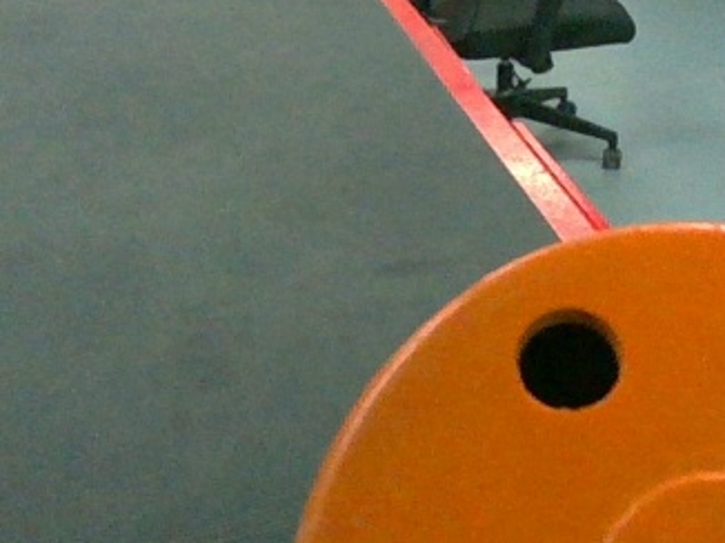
1. Is it point (x=23, y=230) or point (x=192, y=361) that's closer to the camera?
Point (x=192, y=361).
2. From the camera's point of view, is point (x=21, y=41) or point (x=537, y=468) farther away?
Point (x=21, y=41).
3. Point (x=492, y=468) or point (x=299, y=435), which one's closer?
Point (x=492, y=468).
4. Is the separation between point (x=643, y=472) and the camera under 2 inches? Yes or no?
No.
